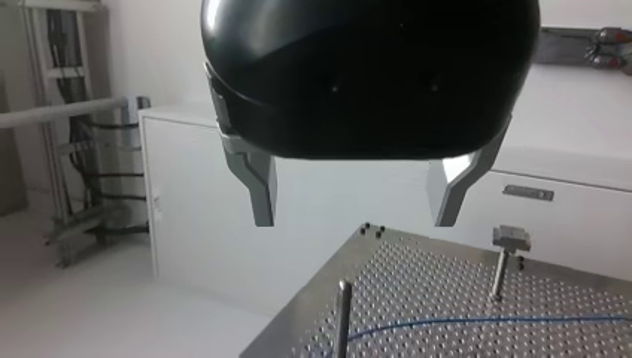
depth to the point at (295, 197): 4.8ft.
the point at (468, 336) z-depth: 1.9ft.
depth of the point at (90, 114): 6.4ft.
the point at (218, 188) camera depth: 5.2ft.
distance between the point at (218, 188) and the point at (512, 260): 3.5ft.
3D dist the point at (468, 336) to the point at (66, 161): 6.3ft.
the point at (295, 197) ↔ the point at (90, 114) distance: 3.5ft.
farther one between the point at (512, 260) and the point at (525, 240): The point at (512, 260).
